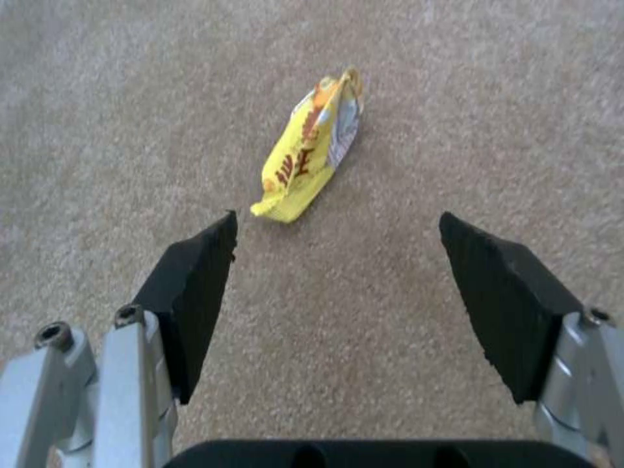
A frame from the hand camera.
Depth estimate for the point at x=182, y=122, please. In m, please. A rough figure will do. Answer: 0.31 metres.
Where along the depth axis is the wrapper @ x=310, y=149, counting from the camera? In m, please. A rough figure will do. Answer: 0.22 metres.
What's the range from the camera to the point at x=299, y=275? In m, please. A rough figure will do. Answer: 0.22 metres.
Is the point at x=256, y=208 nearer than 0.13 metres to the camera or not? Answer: Nope.
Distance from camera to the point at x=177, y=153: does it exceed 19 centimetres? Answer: Yep.
